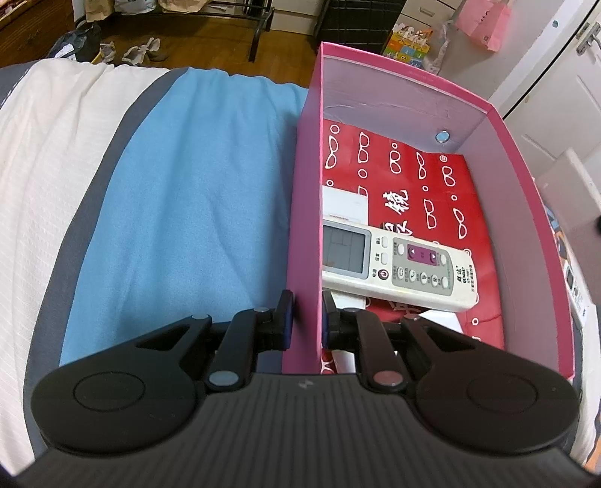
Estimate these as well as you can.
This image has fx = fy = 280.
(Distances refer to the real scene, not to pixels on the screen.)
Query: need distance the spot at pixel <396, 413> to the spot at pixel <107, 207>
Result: 24.9 centimeters.
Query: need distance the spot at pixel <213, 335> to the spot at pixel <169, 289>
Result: 12.6 centimeters.
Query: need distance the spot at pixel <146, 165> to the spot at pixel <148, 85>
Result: 14.2 centimeters.
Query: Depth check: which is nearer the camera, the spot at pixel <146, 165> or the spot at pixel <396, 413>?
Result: The spot at pixel <396, 413>.
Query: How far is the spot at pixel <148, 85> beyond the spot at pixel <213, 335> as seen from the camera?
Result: 19.2 centimeters.
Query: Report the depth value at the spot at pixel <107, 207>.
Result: 19.8 centimeters.
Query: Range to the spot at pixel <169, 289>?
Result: 18.8 centimeters.
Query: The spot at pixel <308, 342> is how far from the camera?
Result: 11.4 centimeters.
